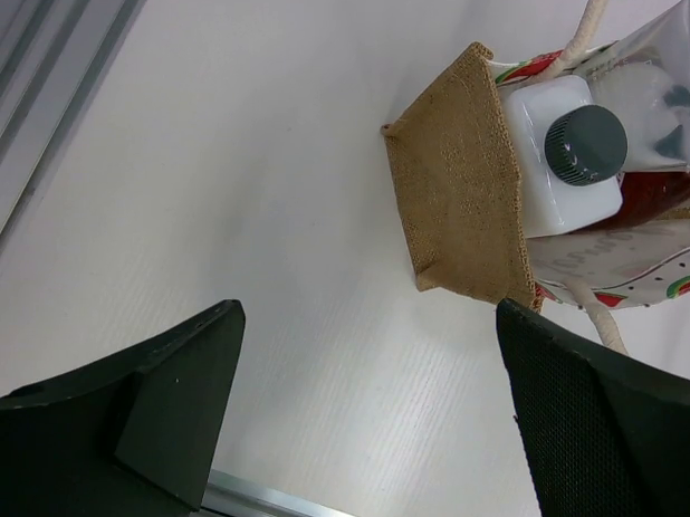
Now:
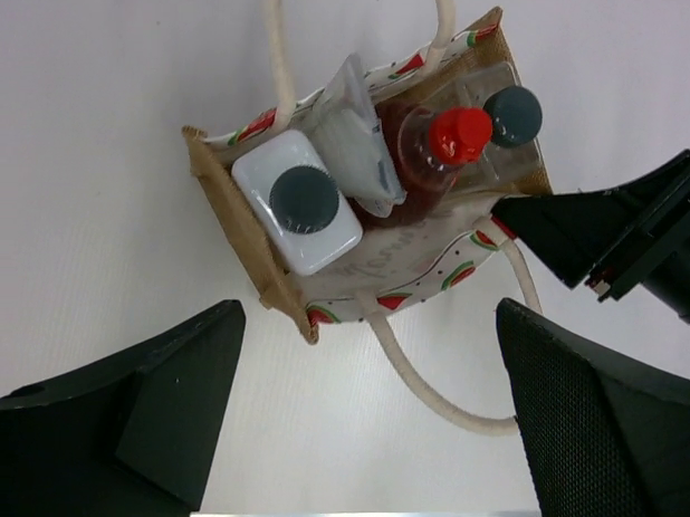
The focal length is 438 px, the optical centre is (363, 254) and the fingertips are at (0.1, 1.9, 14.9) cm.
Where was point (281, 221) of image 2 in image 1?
[558, 162]
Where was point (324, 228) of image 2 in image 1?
[601, 181]
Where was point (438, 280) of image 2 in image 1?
[659, 287]
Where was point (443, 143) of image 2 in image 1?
out of view
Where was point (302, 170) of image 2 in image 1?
[599, 109]
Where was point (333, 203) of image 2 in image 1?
[622, 155]
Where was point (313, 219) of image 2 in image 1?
[601, 166]
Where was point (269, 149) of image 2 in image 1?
[547, 88]
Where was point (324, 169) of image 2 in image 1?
[617, 116]
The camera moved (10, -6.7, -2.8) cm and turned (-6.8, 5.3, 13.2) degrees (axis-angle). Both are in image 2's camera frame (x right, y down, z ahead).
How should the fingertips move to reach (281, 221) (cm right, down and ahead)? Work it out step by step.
Same point in image 1: (558, 162)
Lens distortion: small
Corrected for the turn = (558, 162) rotated by (6.8, -5.3, -13.2) degrees = (486, 72)
Shift in x = 486 − 281 = 205 px
Pixels from centre = 486 − 363 = 123 px
Depth = (focal length × move right − pixels from centre × move ahead) ÷ shift = (438 × 10 − 123 × (-2.8)) ÷ 205 = (4380 − (-344.4)) ÷ 205 = 4724.4 ÷ 205 = 23.0 cm
Right of the camera = (x − centre x) × depth ÷ focal length = (281 − 363) × 23.0 ÷ 438 = -4.3 cm
Down from the camera = (y − centre y) × depth ÷ focal length = (221 − 254) × 23.0 ÷ 438 = -1.7 cm
From the fingertips = (right, down, depth) − fingertips = (-4.3, -1.7, 23.0) − (0.1, 1.9, 14.9) = (-4.4, -3.6, 8.1) cm
Is that point where the fingertips would close? no
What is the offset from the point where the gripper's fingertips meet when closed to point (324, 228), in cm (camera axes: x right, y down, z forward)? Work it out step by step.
Same point in image 1: (601, 181)
Lens distortion: small
Corrected for the turn = (601, 181) rotated by (6.8, -5.3, -13.2) degrees = (530, 83)
Shift in x = 530 − 324 = 206 px
Pixels from centre = 530 − 363 = 167 px
Depth = (focal length × move right − pixels from centre × move ahead) ÷ shift = (438 × 10 − 167 × (-2.8)) ÷ 206 = (4380 − (-467.6)) ÷ 206 = 4847.6 ÷ 206 = 23.5 cm
Right of the camera = (x − centre x) × depth ÷ focal length = (324 − 363) × 23.5 ÷ 438 = -2.1 cm
Down from the camera = (y − centre y) × depth ÷ focal length = (228 − 254) × 23.5 ÷ 438 = -1.4 cm
From the fingertips = (right, down, depth) − fingertips = (-2.1, -1.4, 23.5) − (0.1, 1.9, 14.9) = (-2.2, -3.3, 8.6) cm
Is that point where the fingertips would close? no
